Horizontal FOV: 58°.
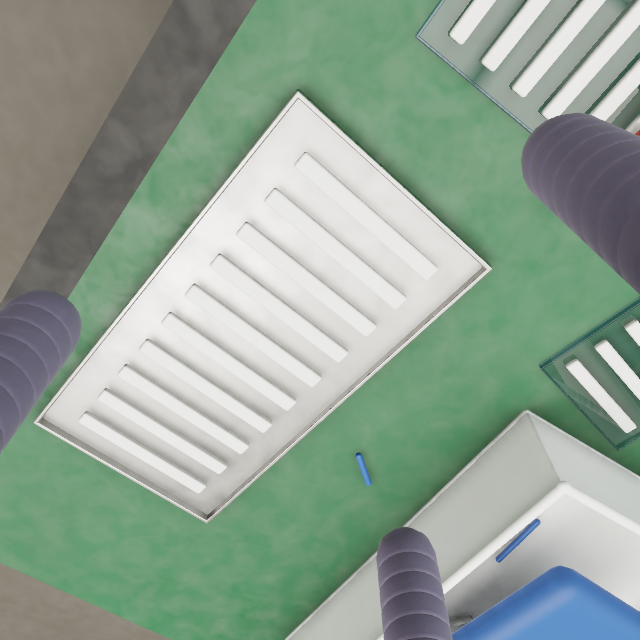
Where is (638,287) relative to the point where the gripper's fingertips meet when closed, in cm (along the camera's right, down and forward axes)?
(3.6, -1.3, -6.9)

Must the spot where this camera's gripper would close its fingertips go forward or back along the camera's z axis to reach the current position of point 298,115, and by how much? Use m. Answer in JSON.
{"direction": "forward", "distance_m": 0.428}

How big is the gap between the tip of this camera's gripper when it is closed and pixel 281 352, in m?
0.553

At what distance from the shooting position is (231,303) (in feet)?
2.205

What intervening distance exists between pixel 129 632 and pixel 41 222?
1655 millimetres

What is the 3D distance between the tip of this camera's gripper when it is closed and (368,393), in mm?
604

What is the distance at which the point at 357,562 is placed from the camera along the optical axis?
2.930 ft

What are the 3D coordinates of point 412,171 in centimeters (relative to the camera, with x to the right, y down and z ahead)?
(9.6, -15.4, 59.7)

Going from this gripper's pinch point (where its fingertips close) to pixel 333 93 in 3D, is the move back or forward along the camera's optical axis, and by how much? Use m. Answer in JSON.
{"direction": "forward", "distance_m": 0.421}

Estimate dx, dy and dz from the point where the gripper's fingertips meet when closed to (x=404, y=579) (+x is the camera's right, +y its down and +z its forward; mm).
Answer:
(19, 58, 8)

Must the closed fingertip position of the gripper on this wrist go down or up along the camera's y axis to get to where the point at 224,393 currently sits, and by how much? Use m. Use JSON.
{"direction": "down", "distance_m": 0.083}

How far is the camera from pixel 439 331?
68.9 cm

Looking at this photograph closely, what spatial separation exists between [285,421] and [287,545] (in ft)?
0.798

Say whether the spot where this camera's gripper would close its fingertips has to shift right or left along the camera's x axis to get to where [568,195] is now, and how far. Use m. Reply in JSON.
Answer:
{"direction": "right", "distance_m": 0.035}

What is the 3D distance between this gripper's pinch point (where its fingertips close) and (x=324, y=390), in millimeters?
595

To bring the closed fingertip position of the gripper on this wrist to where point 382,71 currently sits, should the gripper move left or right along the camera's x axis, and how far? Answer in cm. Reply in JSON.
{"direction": "right", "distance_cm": 5.7}

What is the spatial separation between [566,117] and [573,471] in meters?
0.655

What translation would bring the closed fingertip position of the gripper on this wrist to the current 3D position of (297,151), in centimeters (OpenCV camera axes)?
(-2.6, -18.0, 44.5)

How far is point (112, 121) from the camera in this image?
22.78 inches

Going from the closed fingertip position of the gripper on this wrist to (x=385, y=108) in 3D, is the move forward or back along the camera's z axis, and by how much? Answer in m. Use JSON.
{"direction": "forward", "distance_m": 0.427}
